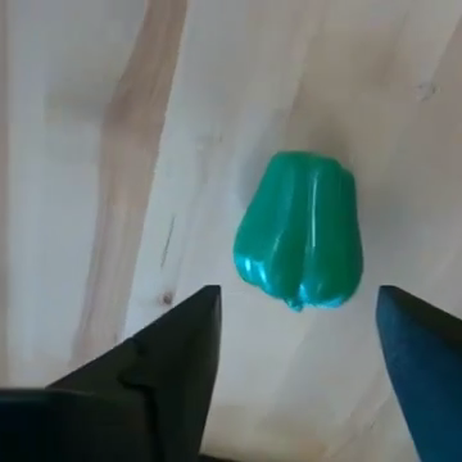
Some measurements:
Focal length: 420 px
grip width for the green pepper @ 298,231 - 4.4 cm
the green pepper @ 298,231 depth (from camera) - 13.7 cm
